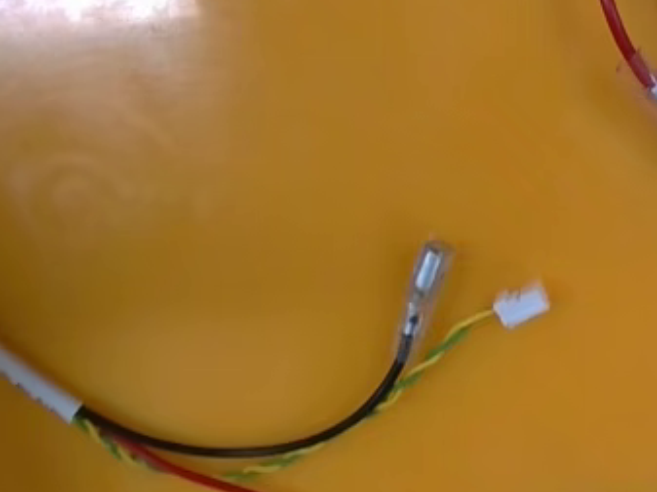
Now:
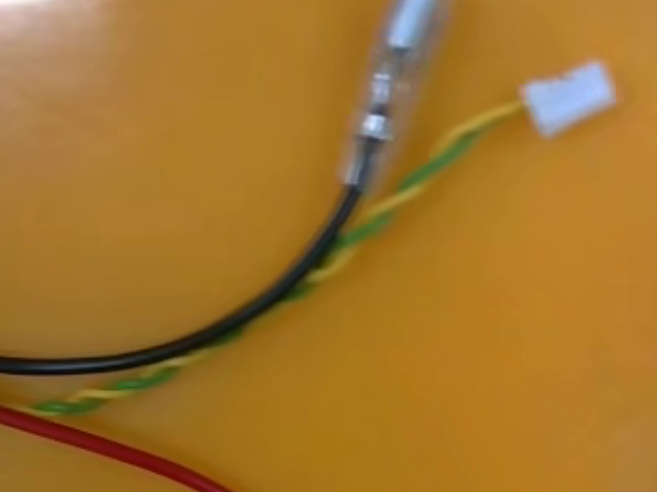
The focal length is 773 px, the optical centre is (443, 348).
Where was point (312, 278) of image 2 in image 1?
[378, 407]
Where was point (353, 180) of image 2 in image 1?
[399, 358]
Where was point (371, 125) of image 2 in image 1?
[407, 329]
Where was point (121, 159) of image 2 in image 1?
[268, 341]
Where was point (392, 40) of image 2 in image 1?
[418, 282]
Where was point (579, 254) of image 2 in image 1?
[538, 388]
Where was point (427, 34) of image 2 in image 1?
[436, 278]
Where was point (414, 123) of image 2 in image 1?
[434, 318]
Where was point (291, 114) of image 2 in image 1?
[363, 314]
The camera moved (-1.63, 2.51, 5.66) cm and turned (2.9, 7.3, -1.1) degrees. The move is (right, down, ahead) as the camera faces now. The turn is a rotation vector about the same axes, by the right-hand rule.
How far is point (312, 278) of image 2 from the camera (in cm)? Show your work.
In image 1: (378, 407)
Lens distortion: small
With the camera's turn undone = (378, 407) rotated by (-2.9, -7.3, 1.1) degrees = (275, 446)
Parallax in y = 446 - 278 = 168 px
Pixels from centre = 446 - 348 = 98 px
Depth = (focal length * move down - pixels from centre * move ahead) / parallax = (773 * 2.51 - 98 * 5.66) / 168 = (1940.23 - 554.68) / 168 = 1385.55 / 168 = 8.2 cm
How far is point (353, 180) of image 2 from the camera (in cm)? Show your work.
In image 1: (399, 358)
Lens distortion: small
With the camera's turn undone = (399, 358) rotated by (-2.9, -7.3, 1.1) degrees = (298, 396)
Parallax in y = 396 - 180 = 216 px
Pixels from centre = 396 - 348 = 48 px
Depth = (focal length * move down - pixels from centre * move ahead) / parallax = (773 * 2.51 - 48 * 5.66) / 216 = (1940.23 - 271.68) / 216 = 1668.55 / 216 = 7.7 cm
